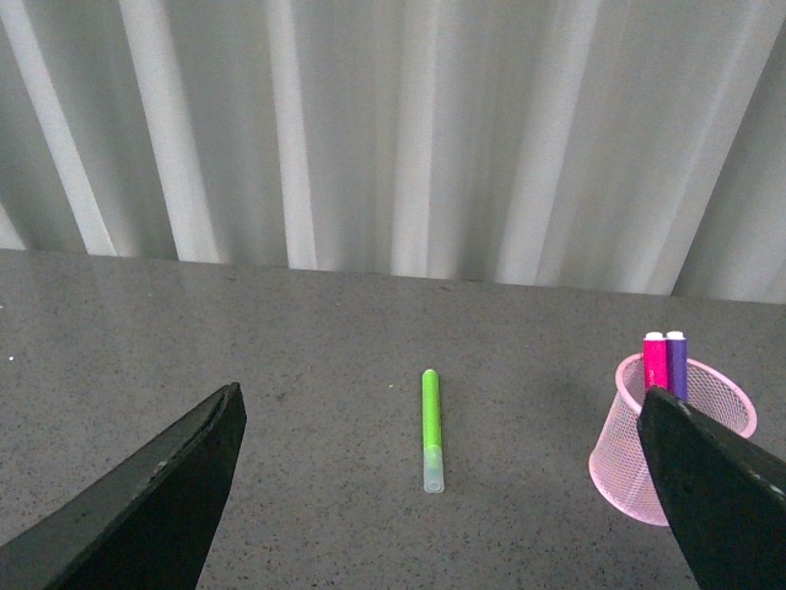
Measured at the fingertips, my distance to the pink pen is 297 mm.
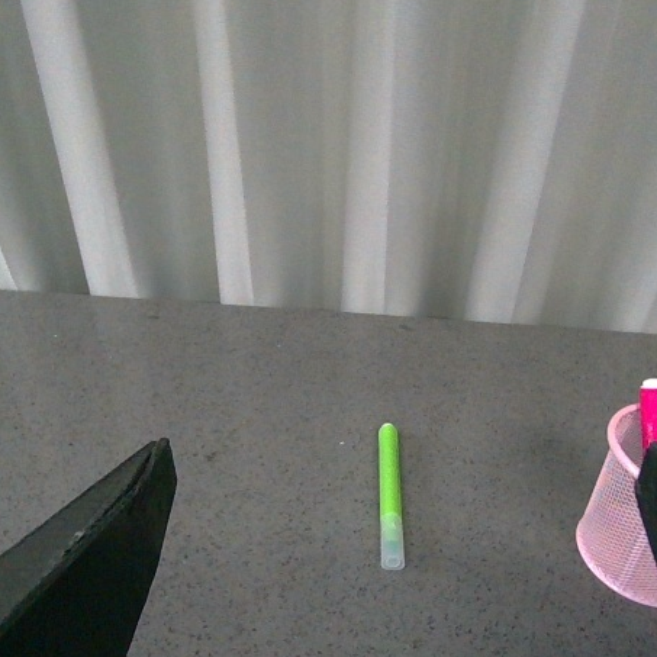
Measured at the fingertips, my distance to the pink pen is 297 mm.
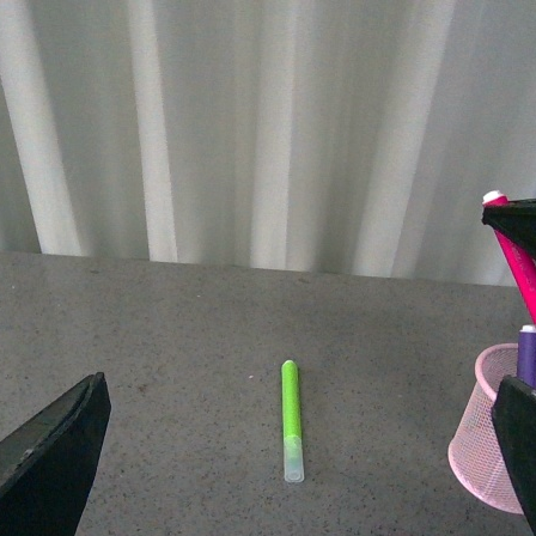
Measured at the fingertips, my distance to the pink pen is 276 mm.
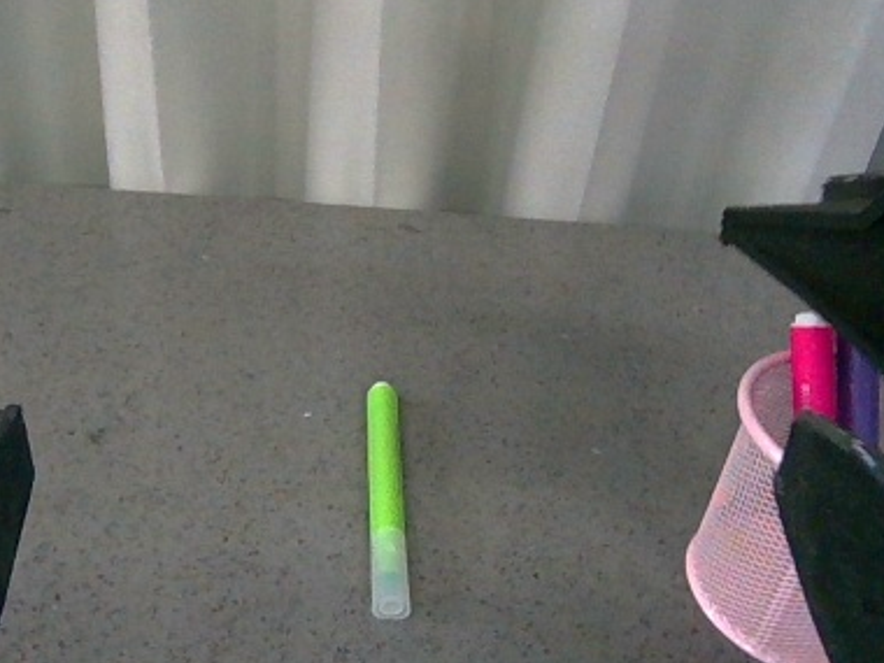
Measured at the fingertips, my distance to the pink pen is 285 mm.
